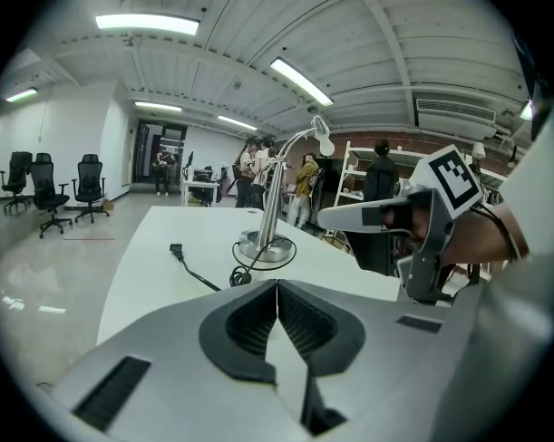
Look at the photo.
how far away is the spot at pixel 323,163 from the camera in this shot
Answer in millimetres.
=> 2856 millimetres
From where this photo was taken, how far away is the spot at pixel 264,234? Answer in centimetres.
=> 35 centimetres
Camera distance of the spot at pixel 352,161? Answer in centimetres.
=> 262 centimetres
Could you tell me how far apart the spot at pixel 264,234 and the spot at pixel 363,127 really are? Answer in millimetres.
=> 3576 millimetres
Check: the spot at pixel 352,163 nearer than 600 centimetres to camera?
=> Yes
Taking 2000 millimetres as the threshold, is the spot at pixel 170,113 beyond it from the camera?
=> Yes
